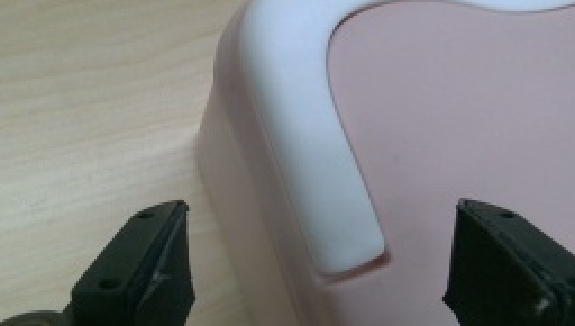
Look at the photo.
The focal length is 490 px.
Estimate depth: pixel (135, 185). I need it in mm.
258 millimetres
How far is pixel (360, 109) from where the picture was taken, in mm?
131 millimetres
From the camera, how far is pixel (432, 178), in mm?
135 millimetres
How far is pixel (463, 261) from where the picture was taken, in mm?
94 millimetres
Please determine how far apart pixel (360, 109) and pixel (367, 176) are. I need it in mm.
18 millimetres
How far back from the lens is pixel (367, 176), in mm?
128 millimetres
What is the distance between the camera and pixel (452, 129), in mm?
139 millimetres
Camera-to-pixel (378, 34) range, in mm?
135 millimetres
